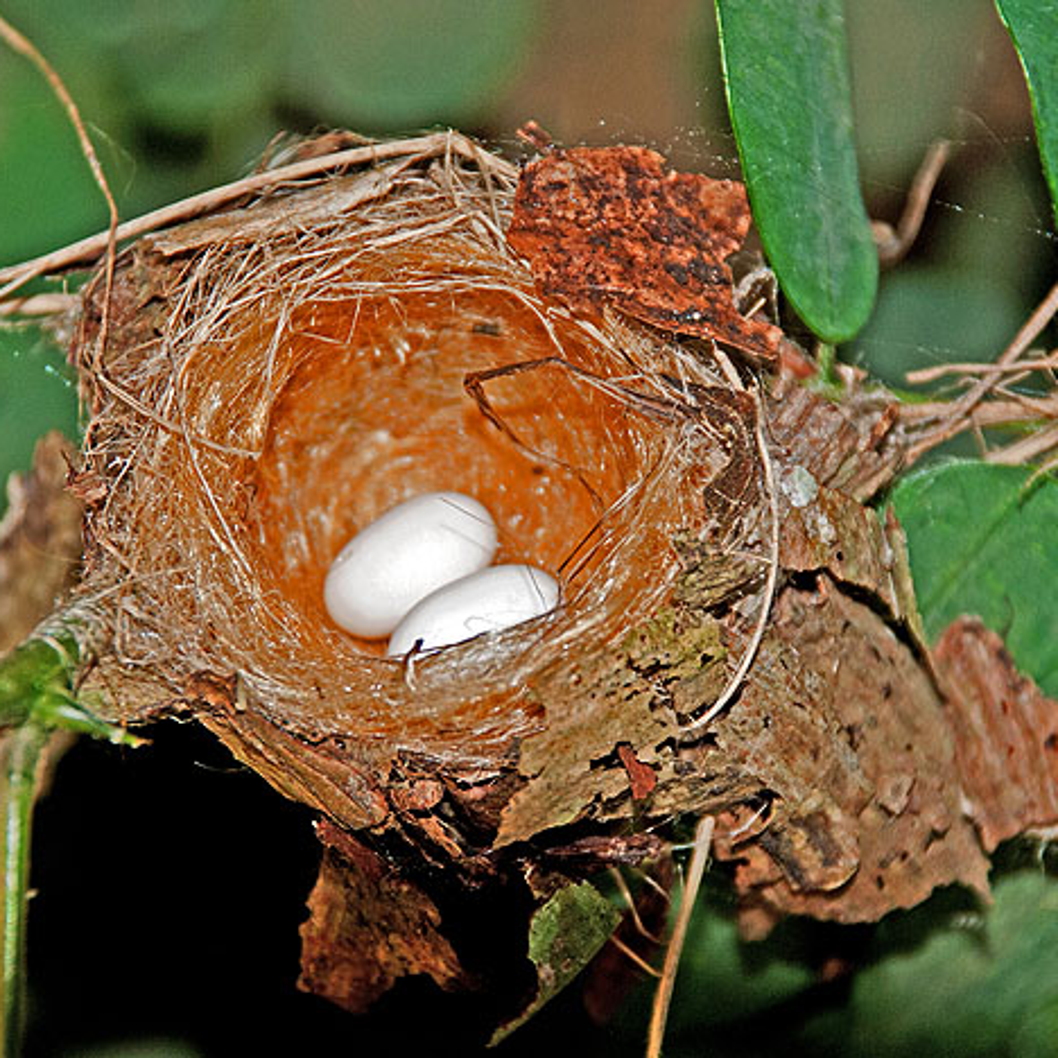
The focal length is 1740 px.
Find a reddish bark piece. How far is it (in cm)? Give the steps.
Pixel: (638, 240)
Edge pixels: (521, 177), (783, 337)
Apparent size = √((783 - 521)² + (337 - 177)²) = 307 px
Physical size ≈ 2.4 cm
Depth = focal length × physical size / apparent size = 1740 × 2.4 / 307 = 13.6 cm
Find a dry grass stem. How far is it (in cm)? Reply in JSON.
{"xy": [227, 197], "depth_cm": 14.3}
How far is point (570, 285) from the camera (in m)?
0.140
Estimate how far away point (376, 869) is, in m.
0.132
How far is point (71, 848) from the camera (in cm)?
15.6
